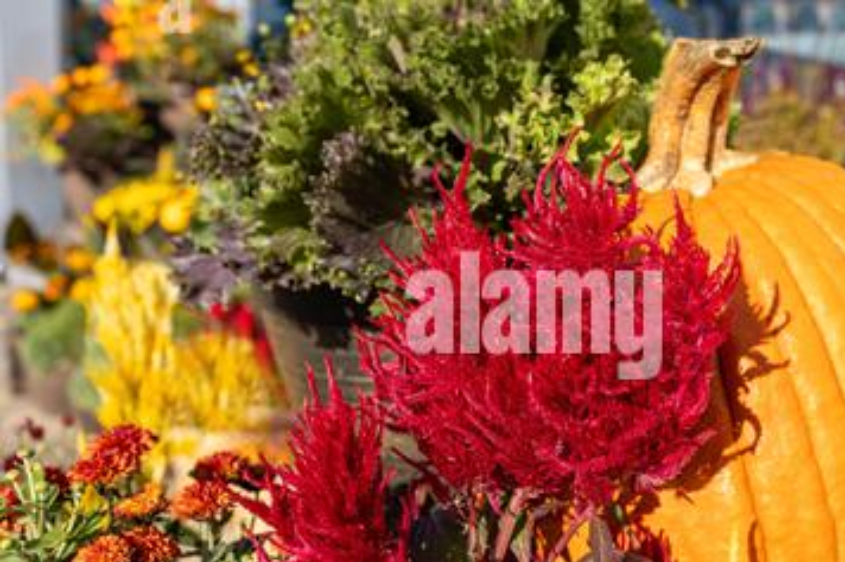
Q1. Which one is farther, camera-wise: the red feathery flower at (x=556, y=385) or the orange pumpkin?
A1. The orange pumpkin.

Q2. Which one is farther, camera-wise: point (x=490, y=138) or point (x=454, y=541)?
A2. Point (x=490, y=138).

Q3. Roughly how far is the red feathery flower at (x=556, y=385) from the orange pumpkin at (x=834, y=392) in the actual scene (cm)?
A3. 21.7 cm.

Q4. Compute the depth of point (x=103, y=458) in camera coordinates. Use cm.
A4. 99.2 cm.

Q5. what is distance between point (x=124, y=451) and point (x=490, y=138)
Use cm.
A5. 30.0 cm.

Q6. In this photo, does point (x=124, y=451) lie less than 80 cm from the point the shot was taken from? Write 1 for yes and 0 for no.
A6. 0

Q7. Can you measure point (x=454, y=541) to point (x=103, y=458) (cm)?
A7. 20.1 cm.

